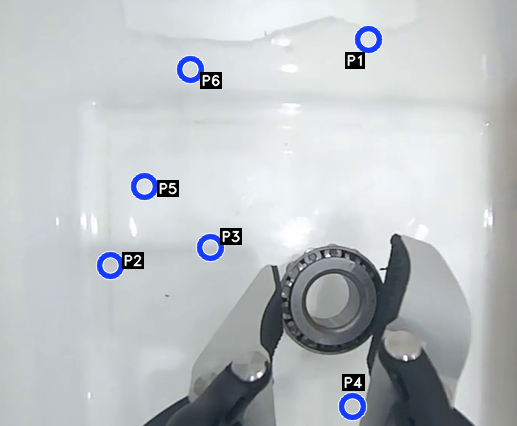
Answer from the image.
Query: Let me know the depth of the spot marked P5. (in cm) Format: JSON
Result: {"estimate_cm": 14.8}
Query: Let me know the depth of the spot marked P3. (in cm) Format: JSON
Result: {"estimate_cm": 14.6}
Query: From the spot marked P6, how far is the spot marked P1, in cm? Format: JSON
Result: {"estimate_cm": 7.2}
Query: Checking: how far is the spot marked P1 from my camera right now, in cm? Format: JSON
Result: {"estimate_cm": 15.3}
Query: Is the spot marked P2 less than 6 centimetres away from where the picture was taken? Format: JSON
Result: {"estimate": false}
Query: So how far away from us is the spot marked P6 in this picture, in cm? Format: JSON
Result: {"estimate_cm": 15.0}
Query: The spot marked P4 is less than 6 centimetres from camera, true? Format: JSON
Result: {"estimate": false}
